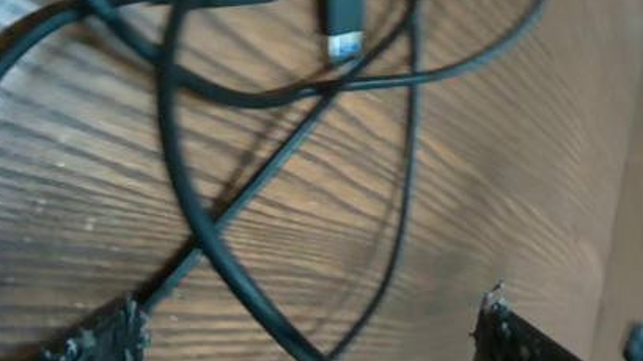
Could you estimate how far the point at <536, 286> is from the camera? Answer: 46.0cm.
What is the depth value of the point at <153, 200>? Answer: 13.5cm.
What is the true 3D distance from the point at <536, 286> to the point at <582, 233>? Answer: 18.0cm.
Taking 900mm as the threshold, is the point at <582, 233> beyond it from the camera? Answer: No.
